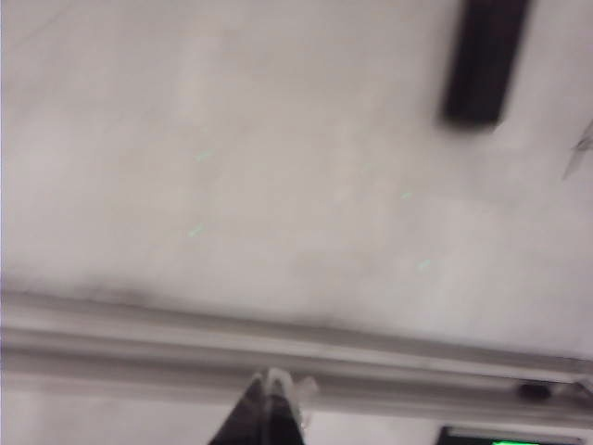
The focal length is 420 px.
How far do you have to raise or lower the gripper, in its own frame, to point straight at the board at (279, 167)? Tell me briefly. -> Shift 5.8 centimetres down.
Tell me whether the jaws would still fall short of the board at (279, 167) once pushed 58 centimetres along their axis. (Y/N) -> N
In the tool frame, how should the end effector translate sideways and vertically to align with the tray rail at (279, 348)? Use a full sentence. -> It's 2.0 centimetres left and 25.1 centimetres down in the gripper's frame.
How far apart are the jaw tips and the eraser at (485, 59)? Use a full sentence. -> From the end effector fingertips to the eraser at (485, 59) it is 37.4 centimetres.
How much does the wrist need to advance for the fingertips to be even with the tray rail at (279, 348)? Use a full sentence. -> Ignoring sideways offset, the tray rail at (279, 348) is ahead of the fingertips along the tool axis by 26.1 centimetres.
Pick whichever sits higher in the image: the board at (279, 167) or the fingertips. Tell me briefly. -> In the image, the board at (279, 167) appears higher than the fingertips.
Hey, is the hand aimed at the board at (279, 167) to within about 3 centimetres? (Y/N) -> N
